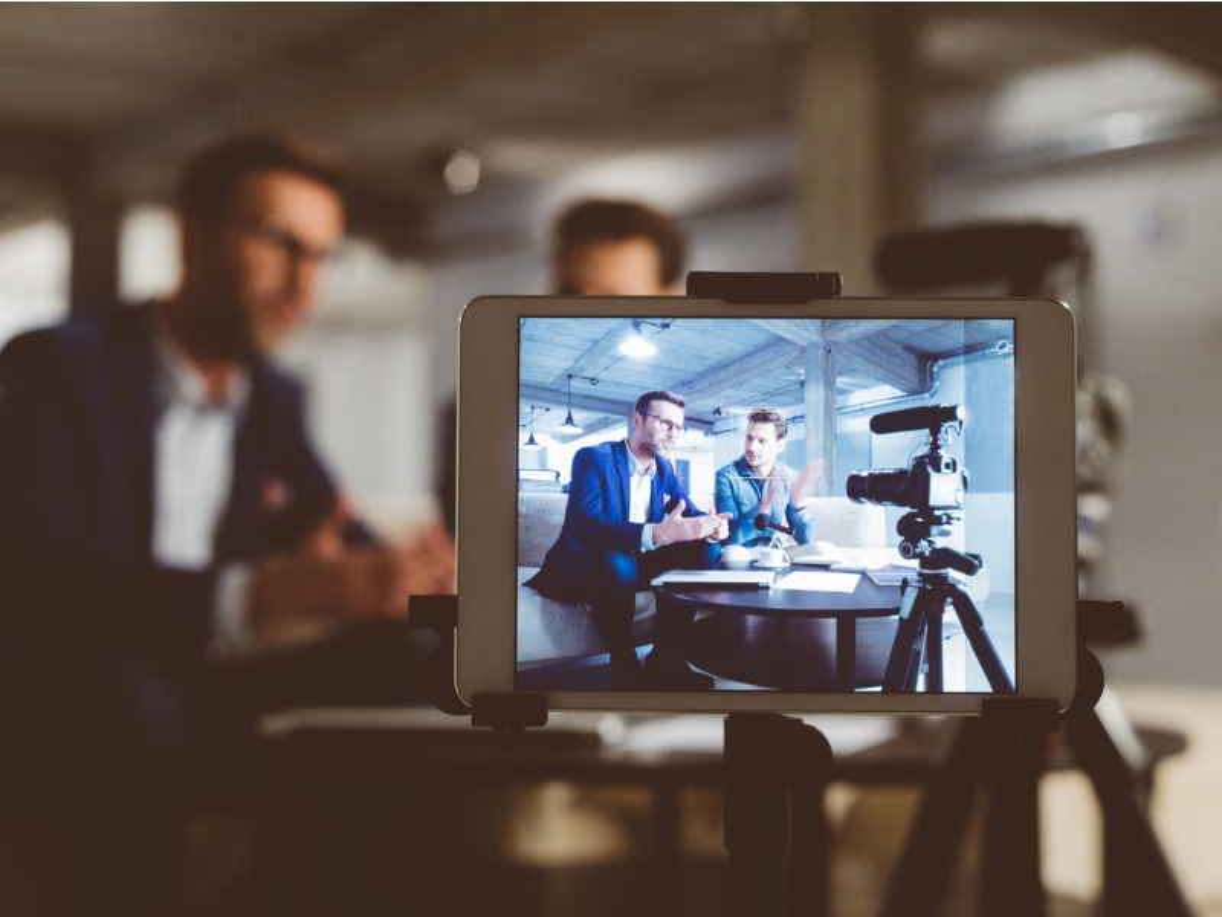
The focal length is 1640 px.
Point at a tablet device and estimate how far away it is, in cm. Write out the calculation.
Position in the image: (854, 480)
Edge pixels: (460, 499), (1074, 508)
Apparent size = √((1074 - 460)² + (508 - 499)²) = 614 px
True size ≈ 22.3 cm
Depth = focal length × true size / apparent size = 1640 × 22.3 / 614 = 59.6 cm
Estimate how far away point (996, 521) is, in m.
0.597
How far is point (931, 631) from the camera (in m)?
0.593
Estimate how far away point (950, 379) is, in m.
0.595
